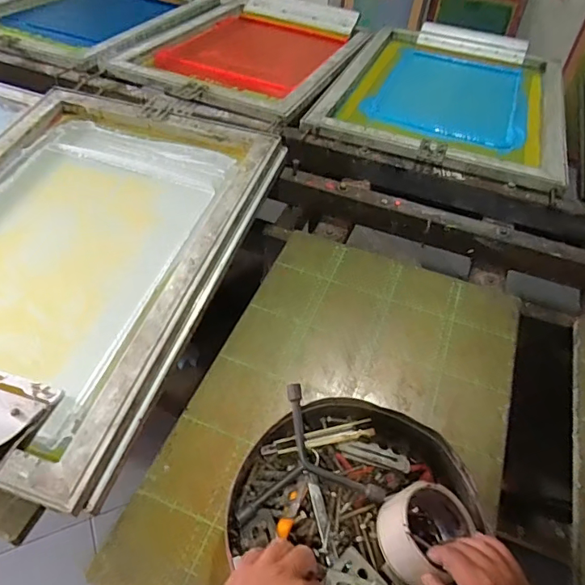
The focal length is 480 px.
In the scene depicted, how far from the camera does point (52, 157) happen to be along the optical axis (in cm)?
84.1

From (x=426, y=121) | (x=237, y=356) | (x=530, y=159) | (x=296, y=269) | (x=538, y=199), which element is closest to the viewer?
(x=237, y=356)

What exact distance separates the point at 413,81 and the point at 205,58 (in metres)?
0.529

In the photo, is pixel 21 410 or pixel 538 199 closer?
pixel 21 410

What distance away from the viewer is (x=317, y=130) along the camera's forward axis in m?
0.983

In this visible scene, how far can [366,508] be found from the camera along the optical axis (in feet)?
1.715

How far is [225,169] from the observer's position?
845mm

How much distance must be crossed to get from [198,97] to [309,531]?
0.885m

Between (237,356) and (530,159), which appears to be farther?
(530,159)

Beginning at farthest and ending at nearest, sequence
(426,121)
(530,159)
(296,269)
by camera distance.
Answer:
(426,121) → (530,159) → (296,269)

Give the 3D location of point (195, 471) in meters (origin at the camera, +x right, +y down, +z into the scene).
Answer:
(-0.115, 0.213, 0.572)

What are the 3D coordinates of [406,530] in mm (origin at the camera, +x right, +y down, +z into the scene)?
(108, 226, 458)

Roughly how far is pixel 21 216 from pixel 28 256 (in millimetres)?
81

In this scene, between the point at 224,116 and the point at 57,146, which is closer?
the point at 57,146

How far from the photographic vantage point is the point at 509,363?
27.21 inches

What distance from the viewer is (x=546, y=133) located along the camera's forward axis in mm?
1049

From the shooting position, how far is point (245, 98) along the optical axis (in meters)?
1.047

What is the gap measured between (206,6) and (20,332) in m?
1.189

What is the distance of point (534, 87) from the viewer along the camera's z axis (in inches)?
49.07

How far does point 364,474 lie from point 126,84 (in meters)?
0.973

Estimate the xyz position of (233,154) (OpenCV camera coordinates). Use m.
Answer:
(-0.105, -0.248, 0.865)

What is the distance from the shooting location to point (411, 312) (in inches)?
29.58

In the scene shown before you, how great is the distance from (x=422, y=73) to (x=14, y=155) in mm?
964
